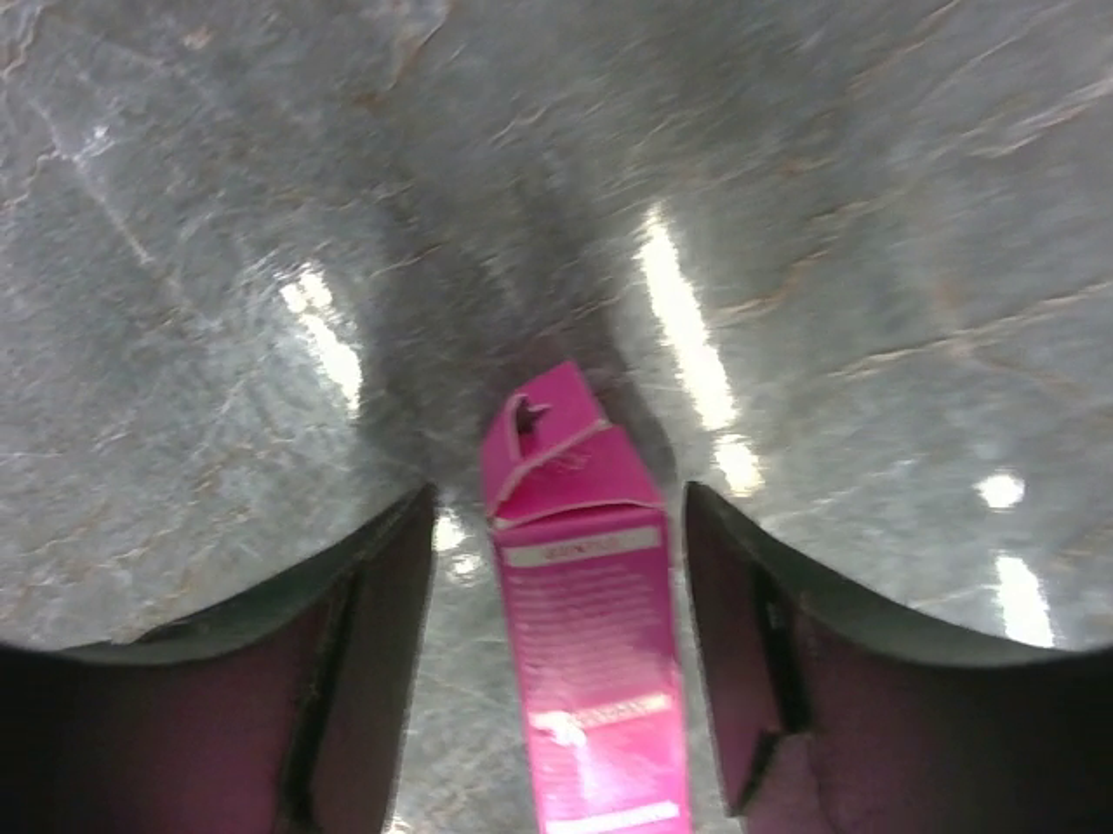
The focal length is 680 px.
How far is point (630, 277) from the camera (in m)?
0.14
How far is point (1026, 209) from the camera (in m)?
0.15
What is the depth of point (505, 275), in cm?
14.0
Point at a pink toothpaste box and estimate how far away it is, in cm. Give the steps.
Location: (578, 520)
Edge pixels: (508, 618), (671, 590)
Size in the image = sqrt((671 - 508)**2 + (618 - 590)**2) = 165 px
Actual size ~ 3.0 cm
Distance = focal length * actual size / size in the image = 680 * 3.0 / 165 = 12.4 cm
